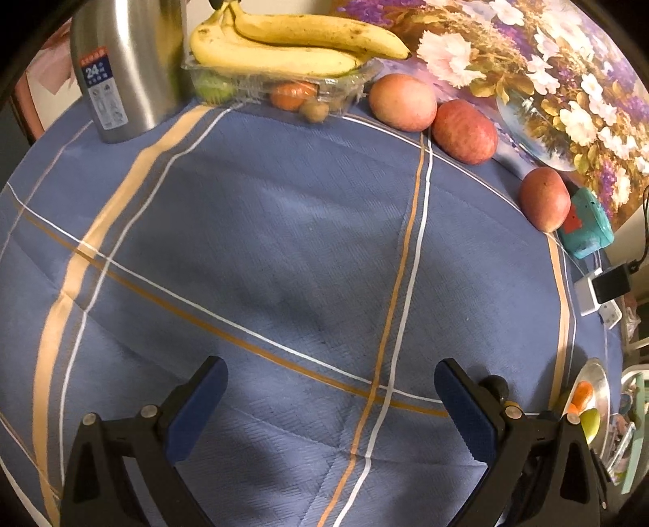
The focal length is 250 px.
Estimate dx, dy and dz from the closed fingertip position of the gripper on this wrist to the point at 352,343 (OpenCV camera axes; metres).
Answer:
(0.014, -0.001, 0.008)

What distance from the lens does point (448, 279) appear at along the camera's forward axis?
6.56 inches

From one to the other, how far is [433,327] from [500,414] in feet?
0.30

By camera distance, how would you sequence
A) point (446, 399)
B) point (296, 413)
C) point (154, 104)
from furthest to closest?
1. point (154, 104)
2. point (296, 413)
3. point (446, 399)

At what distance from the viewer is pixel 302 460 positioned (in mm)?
111

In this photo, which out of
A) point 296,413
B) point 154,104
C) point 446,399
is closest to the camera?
point 446,399

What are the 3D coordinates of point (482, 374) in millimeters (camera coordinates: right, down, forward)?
(112, 65, 148)

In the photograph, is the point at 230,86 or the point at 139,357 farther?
the point at 230,86

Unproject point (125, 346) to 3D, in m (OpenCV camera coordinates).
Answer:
(-0.121, 0.037, 0.109)

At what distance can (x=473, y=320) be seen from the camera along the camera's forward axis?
0.525 feet

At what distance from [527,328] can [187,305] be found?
0.26 meters

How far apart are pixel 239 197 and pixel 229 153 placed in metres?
0.05

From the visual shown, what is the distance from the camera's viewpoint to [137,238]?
0.430 feet

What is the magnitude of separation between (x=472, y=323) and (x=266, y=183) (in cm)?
18.0

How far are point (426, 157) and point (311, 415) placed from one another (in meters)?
0.24

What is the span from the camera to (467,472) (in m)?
0.12

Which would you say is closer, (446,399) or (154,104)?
(446,399)

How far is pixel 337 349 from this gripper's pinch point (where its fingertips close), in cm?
0.8

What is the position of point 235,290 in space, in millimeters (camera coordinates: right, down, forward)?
(-53, 3, 135)

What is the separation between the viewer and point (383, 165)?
19.2cm

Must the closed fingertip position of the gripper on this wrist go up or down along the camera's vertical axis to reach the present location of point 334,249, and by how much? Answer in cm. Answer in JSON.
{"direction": "up", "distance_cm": 5.7}

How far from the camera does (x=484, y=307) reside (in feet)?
0.54

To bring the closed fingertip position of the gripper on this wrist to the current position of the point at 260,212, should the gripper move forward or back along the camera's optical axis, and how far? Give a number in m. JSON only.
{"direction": "forward", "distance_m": 0.024}

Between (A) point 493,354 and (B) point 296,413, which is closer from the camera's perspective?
(B) point 296,413

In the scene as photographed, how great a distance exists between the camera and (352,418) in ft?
0.41

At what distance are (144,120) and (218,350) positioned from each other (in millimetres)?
234

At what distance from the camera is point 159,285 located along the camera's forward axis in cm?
12.6
